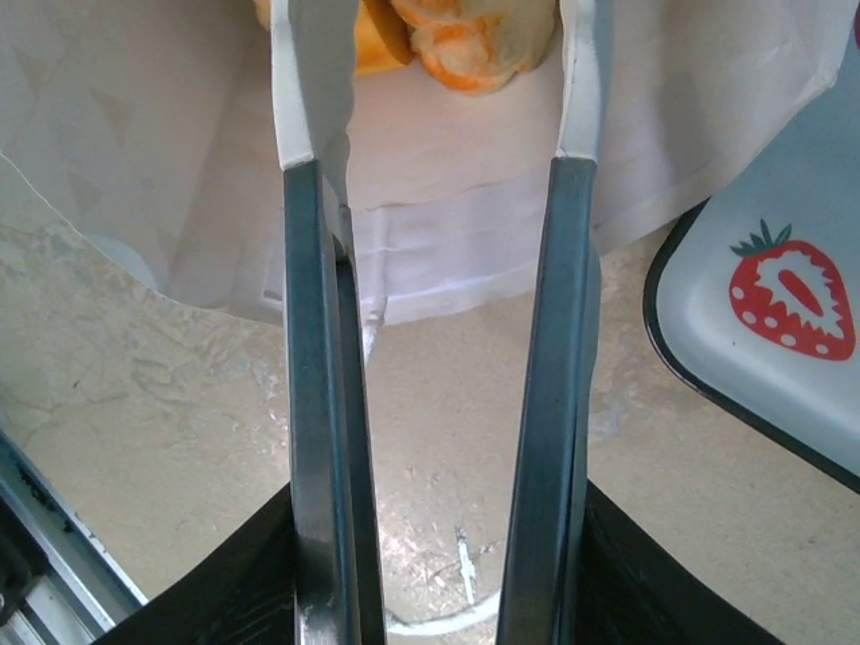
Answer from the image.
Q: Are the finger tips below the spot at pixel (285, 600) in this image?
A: No.
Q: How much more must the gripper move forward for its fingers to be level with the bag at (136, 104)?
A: 0.11 m along the approach axis.
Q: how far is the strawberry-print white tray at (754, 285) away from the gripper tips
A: Around 0.21 m to the strawberry-print white tray.
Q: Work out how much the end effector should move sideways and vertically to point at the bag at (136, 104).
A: Needs 0.10 m left and 0.06 m up to point at the bag at (136, 104).
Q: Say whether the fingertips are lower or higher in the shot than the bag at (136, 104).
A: The fingertips are lower in the shot.
